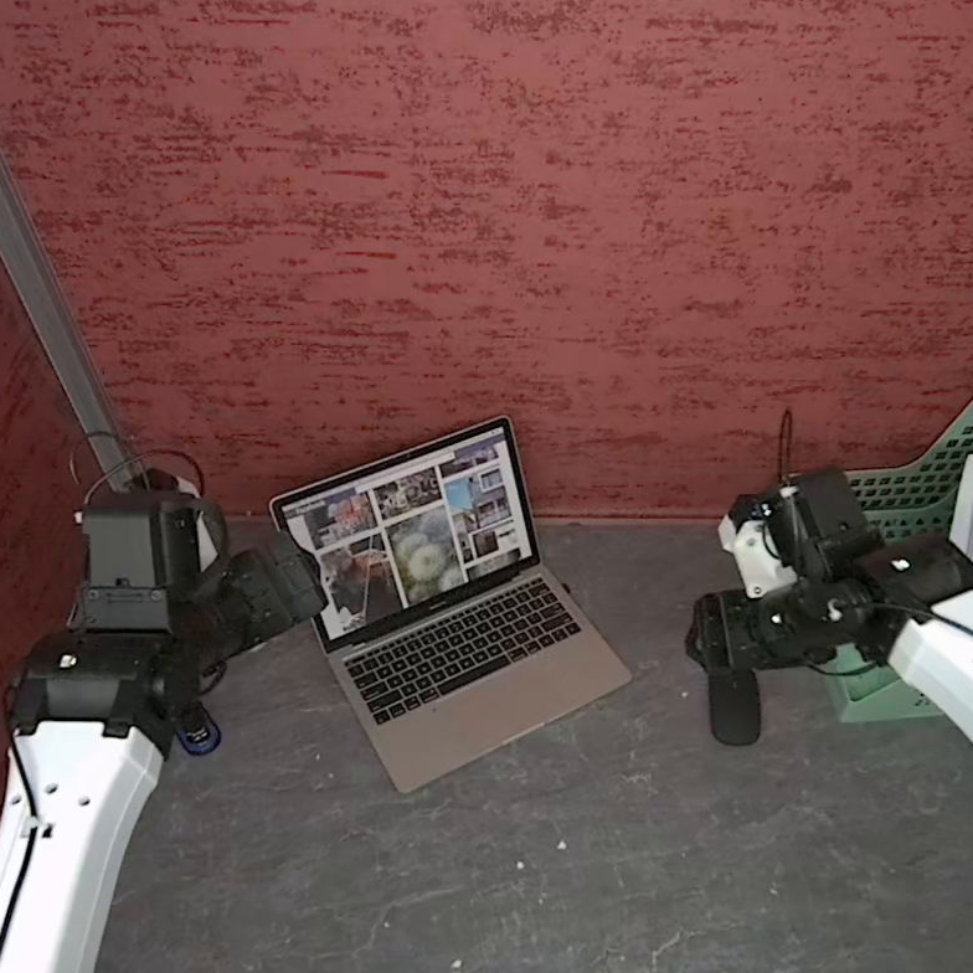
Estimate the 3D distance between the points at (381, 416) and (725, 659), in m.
0.611
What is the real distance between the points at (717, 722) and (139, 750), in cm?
68.3
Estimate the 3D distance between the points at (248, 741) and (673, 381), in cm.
65.1
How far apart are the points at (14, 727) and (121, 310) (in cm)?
70.1
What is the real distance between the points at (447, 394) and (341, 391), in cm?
12.9
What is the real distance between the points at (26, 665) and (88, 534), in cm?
8.5
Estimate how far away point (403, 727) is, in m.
1.025
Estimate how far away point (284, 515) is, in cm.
99.5
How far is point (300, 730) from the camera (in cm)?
103.0
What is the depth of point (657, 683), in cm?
107.2
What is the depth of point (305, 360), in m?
1.065
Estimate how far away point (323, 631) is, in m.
1.067
